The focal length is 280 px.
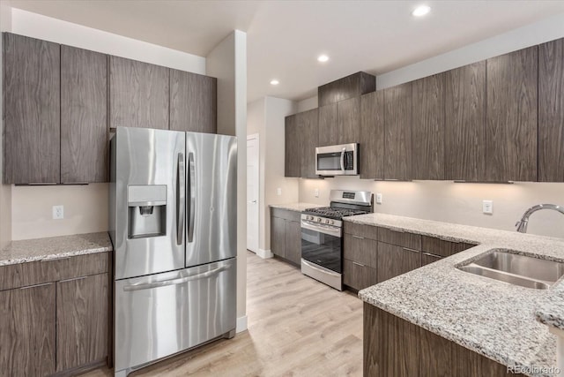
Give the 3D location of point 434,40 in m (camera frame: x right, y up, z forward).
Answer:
(1.52, 1.47, 2.75)

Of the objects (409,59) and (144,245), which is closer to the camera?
(144,245)

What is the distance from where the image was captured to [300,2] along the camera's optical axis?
217cm

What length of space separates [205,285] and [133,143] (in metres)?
1.24

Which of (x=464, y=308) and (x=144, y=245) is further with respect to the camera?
(x=144, y=245)

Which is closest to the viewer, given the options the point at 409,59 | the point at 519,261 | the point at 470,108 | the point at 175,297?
the point at 519,261

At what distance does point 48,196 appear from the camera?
2391 millimetres

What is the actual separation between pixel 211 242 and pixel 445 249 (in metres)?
2.05

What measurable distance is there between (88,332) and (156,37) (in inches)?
102

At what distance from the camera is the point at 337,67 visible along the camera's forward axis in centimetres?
348

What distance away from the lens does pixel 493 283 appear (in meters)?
1.24

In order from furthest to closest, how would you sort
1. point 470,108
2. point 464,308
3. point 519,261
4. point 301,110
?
point 301,110 > point 470,108 > point 519,261 > point 464,308

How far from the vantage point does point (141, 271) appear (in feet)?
6.61

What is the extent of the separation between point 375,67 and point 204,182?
263 centimetres

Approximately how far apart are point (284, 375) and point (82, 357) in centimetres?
145

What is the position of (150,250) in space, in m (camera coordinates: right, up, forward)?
(-0.97, -0.46, 2.04)

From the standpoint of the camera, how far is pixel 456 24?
2447mm

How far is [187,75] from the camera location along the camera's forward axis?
2.71 meters

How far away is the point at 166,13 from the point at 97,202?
1.77 meters

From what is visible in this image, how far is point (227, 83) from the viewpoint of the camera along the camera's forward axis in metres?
2.66

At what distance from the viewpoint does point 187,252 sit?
7.18 ft

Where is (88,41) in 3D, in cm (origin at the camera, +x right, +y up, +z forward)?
(-176, 133, 252)
